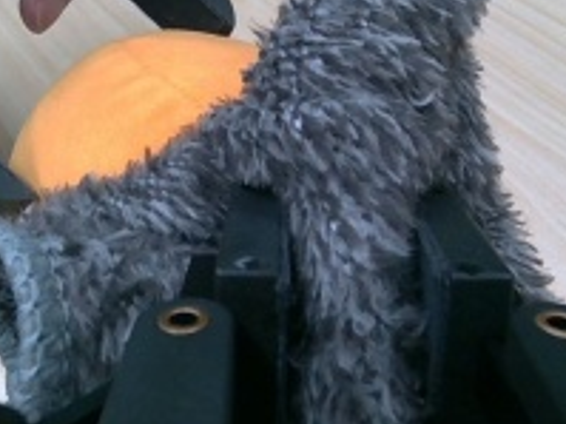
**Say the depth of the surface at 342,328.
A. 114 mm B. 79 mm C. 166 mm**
B

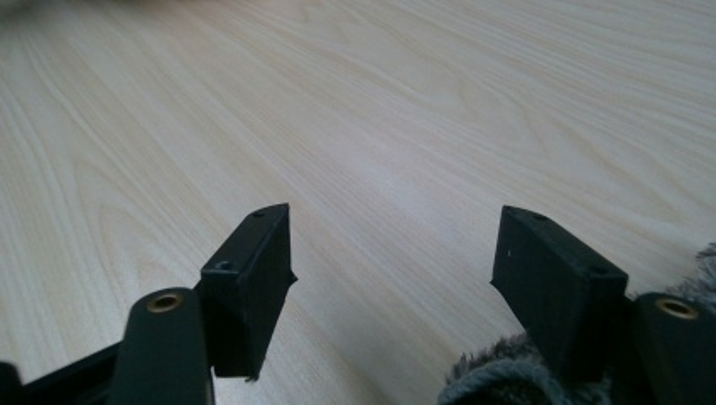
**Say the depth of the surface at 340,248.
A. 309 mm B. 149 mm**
B

